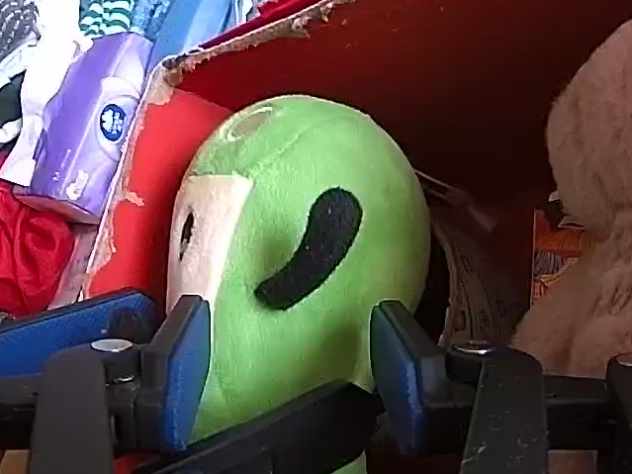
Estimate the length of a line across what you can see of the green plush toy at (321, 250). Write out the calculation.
Real size ≈ 7.2 cm
Opposite edges: (168, 281), (428, 230)
Size in the image = √((428 - 168)² + (281 - 230)²) = 265 px
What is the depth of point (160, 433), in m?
0.094
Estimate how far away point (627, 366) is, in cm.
8.5
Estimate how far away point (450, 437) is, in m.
0.095
